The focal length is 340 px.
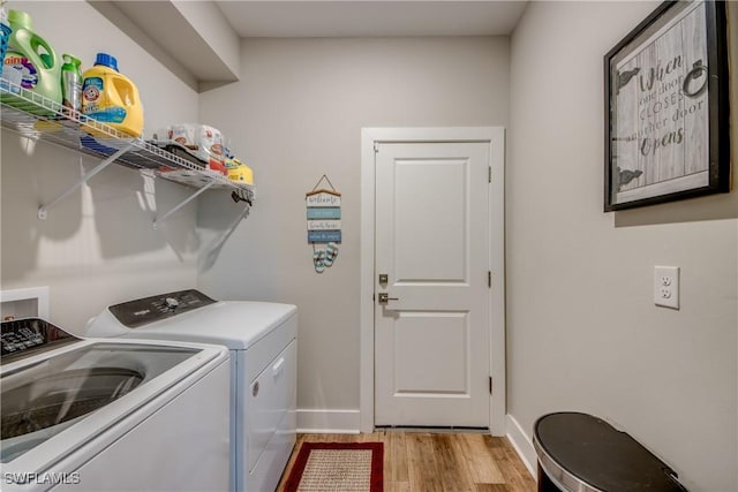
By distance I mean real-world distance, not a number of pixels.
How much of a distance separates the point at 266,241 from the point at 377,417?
139 centimetres

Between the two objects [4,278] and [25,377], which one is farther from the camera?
[4,278]

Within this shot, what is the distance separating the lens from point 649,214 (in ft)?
3.52

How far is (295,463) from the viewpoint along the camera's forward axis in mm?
1949

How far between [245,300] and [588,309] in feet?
6.42

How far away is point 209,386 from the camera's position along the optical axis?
1078 mm

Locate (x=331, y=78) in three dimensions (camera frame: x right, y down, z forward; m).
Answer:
(-0.25, -1.12, 2.30)

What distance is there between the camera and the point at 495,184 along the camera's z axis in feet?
7.37

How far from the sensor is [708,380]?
34.4 inches

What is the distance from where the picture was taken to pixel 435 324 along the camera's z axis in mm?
2281

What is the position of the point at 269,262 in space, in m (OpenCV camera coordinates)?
(-0.67, 0.11, 2.31)

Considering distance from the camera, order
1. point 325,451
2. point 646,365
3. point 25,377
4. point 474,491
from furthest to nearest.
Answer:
point 325,451
point 474,491
point 646,365
point 25,377

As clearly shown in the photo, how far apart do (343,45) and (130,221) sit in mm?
1686

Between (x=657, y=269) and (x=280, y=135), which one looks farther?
(x=280, y=135)

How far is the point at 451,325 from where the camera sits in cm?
228

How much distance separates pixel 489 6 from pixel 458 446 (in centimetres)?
263

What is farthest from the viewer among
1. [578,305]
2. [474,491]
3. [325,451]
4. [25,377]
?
[325,451]

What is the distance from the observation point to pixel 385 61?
229cm

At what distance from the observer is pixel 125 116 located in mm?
1195

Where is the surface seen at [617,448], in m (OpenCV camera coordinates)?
(0.75, 0.62, 1.04)

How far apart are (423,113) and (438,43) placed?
47 centimetres

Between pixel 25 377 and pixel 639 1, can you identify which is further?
pixel 639 1

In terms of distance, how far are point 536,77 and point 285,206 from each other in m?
1.67
